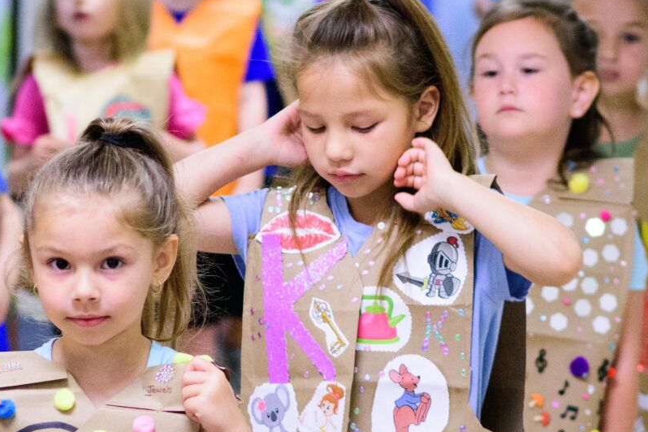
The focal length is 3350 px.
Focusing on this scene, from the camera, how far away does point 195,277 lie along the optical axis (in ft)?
14.8

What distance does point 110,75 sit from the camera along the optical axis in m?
9.15

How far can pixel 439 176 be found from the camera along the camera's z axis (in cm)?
453

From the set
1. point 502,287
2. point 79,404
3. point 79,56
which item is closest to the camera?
point 79,404

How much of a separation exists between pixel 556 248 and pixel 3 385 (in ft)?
2.93

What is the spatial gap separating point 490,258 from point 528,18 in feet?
3.35

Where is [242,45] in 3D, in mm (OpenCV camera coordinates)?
(-242, -504, 9952)

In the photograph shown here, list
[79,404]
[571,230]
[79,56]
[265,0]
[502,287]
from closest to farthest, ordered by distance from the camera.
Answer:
[79,404]
[502,287]
[571,230]
[79,56]
[265,0]

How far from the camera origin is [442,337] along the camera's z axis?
4.64 m

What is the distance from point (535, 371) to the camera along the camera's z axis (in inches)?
227

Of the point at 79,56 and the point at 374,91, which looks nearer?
the point at 374,91

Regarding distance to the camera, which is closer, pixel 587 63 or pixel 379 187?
pixel 379 187

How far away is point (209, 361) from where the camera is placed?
4.12m

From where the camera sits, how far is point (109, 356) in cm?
420

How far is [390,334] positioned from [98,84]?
4.54m

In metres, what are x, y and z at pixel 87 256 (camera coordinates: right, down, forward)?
(-0.29, 0.05, 4.07)

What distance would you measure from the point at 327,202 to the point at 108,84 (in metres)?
4.36

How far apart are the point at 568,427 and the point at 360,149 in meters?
1.21

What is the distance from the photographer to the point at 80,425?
4014 mm

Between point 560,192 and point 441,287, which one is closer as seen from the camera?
point 441,287

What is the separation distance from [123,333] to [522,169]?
174 centimetres

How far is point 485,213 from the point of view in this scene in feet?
14.9

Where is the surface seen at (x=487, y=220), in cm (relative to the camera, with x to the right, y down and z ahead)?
(22, 1, 453)
